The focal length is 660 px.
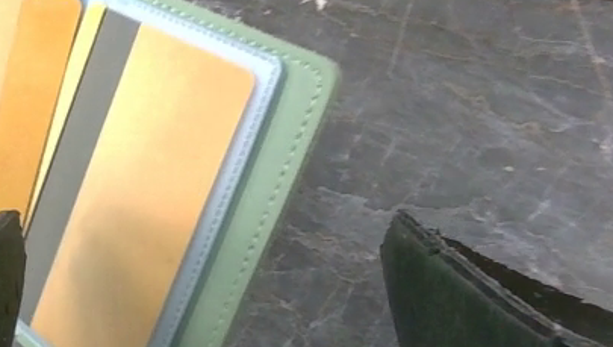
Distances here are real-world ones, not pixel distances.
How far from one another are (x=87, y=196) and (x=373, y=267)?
13.7 cm

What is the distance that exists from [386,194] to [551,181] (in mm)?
64

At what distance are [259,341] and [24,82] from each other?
0.140m

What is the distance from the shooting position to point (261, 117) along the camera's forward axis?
5.60 inches

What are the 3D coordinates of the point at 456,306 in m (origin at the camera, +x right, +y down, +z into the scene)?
(0.024, 0.021, 0.111)

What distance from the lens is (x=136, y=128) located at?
150 millimetres

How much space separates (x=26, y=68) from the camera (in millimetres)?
152

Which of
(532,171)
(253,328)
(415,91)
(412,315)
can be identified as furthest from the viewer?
(415,91)

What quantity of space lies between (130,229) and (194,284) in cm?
2.0

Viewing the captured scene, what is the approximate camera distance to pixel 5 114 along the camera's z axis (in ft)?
0.504

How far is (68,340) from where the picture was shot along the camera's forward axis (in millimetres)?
159

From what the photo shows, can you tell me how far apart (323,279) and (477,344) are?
16.0cm

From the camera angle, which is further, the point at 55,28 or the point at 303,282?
the point at 303,282

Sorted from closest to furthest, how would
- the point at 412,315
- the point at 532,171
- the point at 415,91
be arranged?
the point at 412,315
the point at 532,171
the point at 415,91

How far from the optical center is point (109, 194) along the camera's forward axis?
0.153m

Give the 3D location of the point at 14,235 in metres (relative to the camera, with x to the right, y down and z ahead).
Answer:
(-0.062, 0.013, 0.132)

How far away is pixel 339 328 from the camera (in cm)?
25.2

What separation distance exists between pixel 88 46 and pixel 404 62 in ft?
0.608

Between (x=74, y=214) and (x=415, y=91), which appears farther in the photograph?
(x=415, y=91)

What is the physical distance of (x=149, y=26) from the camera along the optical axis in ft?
0.483

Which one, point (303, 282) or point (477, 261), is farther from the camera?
point (303, 282)

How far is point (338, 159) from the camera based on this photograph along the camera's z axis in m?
0.287

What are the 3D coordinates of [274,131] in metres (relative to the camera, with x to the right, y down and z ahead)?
(-0.007, -0.009, 0.143)
